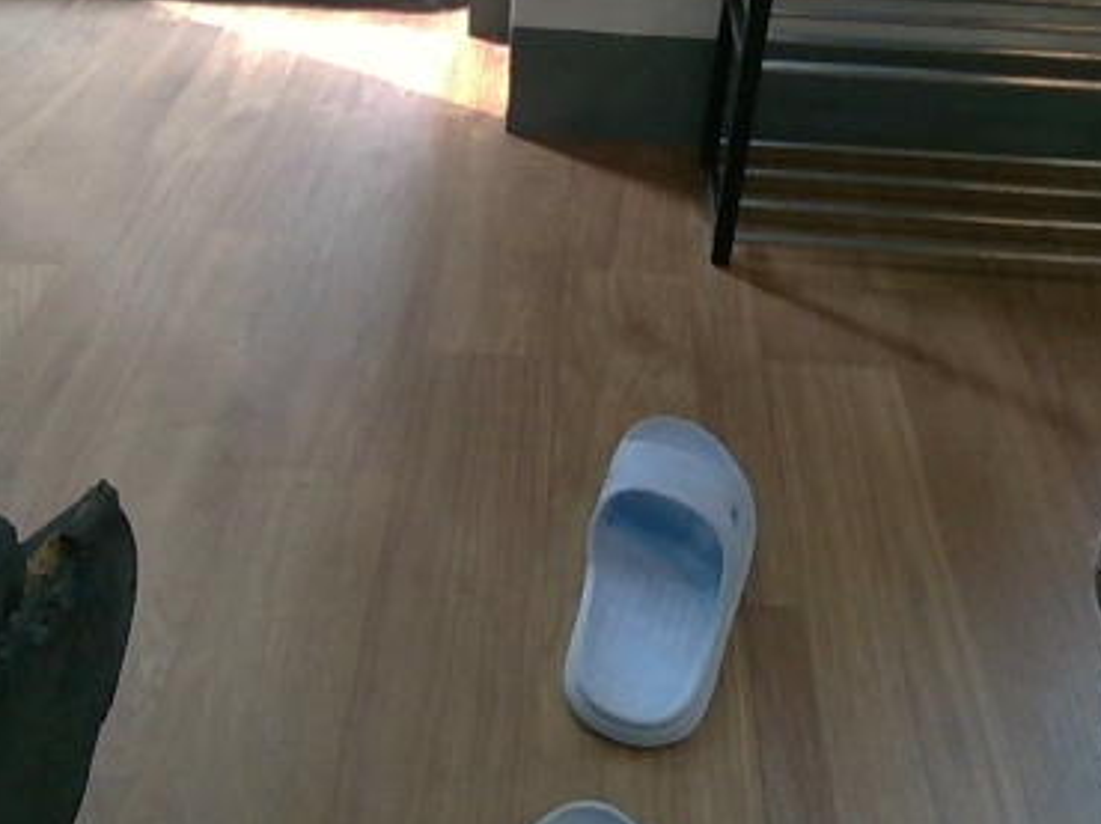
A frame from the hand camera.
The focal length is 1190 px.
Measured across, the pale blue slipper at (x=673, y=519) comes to 3.7 inches.
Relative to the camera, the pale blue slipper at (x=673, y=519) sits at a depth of 29.6 inches.
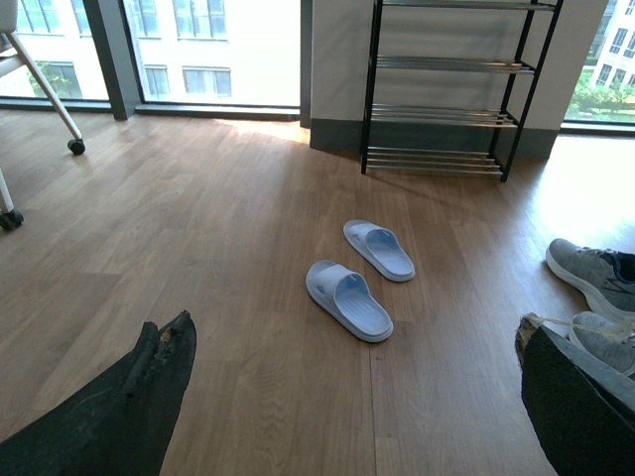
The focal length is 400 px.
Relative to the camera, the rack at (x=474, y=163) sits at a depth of 57.6 inches.
